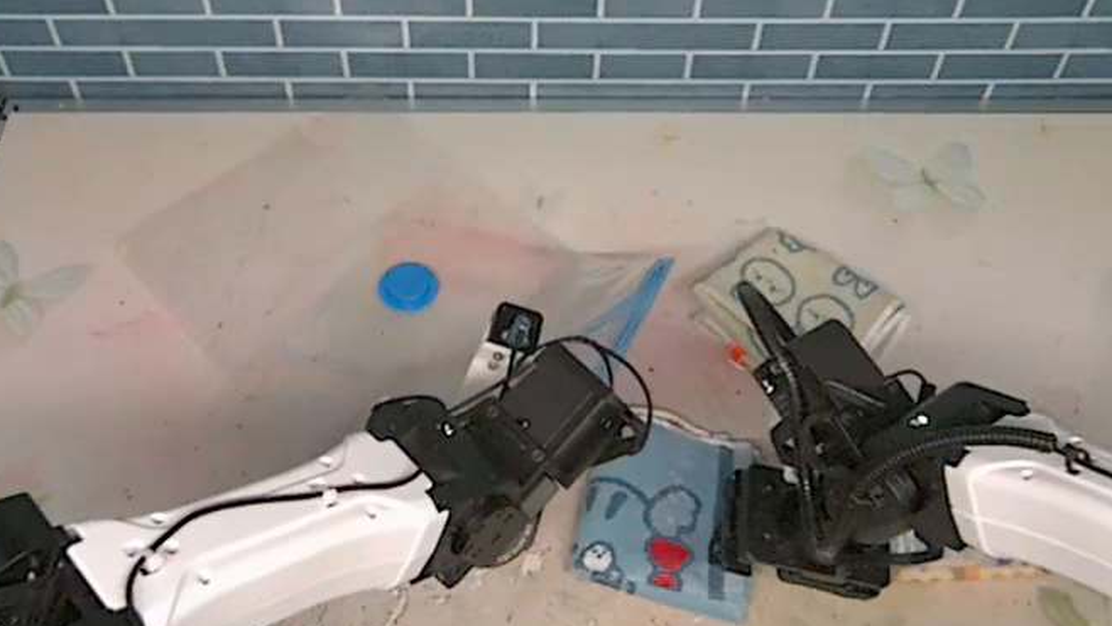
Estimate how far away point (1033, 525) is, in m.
0.594
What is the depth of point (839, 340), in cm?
73.6
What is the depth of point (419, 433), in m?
0.629
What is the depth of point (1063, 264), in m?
1.125
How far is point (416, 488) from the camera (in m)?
0.592
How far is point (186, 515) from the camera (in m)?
0.520
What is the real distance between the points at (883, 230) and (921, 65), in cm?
19.9
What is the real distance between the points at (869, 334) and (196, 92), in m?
0.702
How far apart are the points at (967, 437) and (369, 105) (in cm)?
77.0
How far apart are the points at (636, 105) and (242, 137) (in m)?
0.394
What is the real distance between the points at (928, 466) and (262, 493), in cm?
33.0
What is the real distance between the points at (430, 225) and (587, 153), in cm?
18.3
